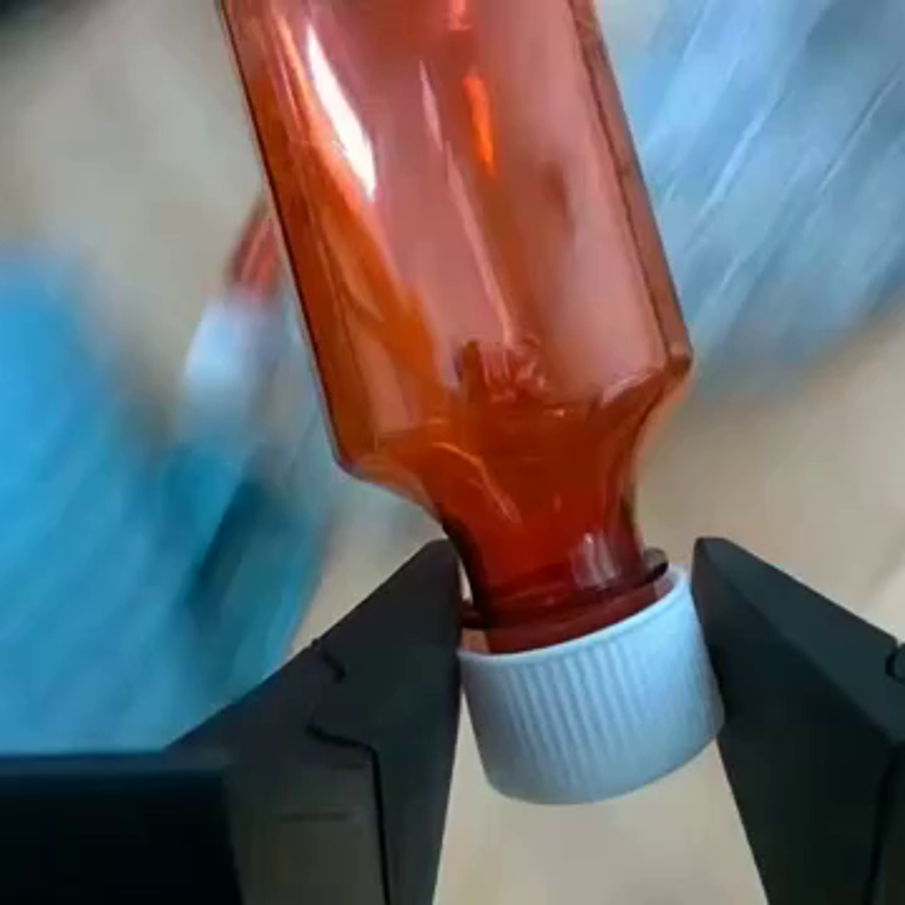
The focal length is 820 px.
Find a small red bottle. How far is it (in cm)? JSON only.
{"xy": [458, 192], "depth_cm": 8.8}
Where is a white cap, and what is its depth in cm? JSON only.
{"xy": [599, 707], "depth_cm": 8.4}
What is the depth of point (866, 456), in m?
0.237
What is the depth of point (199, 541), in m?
0.254
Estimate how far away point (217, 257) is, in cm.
35.3
